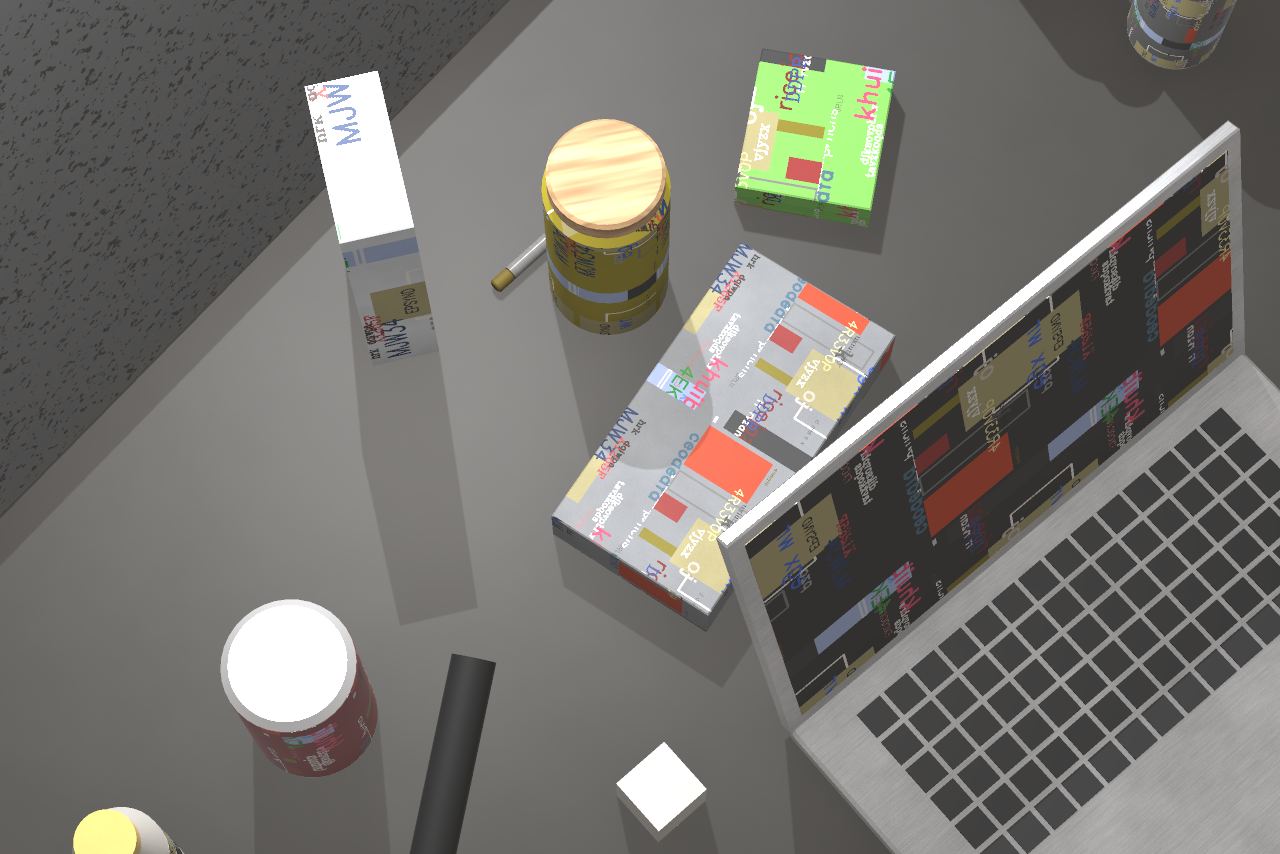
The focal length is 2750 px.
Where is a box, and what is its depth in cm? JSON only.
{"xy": [720, 430], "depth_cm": 145.8}
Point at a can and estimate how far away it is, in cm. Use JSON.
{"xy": [299, 687], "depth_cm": 132.7}
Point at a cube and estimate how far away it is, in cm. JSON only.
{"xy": [661, 791], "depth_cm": 140.2}
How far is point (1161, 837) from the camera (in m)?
1.415
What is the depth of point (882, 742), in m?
1.430
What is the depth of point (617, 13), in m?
1.575
